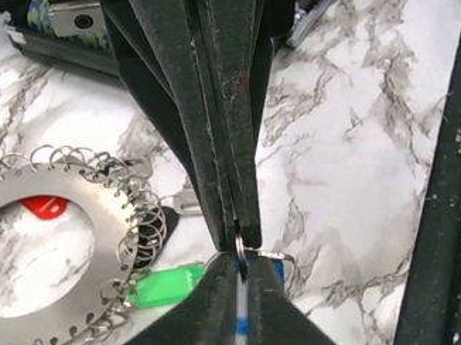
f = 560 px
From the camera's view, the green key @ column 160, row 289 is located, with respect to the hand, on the left.
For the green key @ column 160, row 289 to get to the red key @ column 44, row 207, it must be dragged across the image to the left.
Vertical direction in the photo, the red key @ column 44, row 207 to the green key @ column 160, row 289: down.
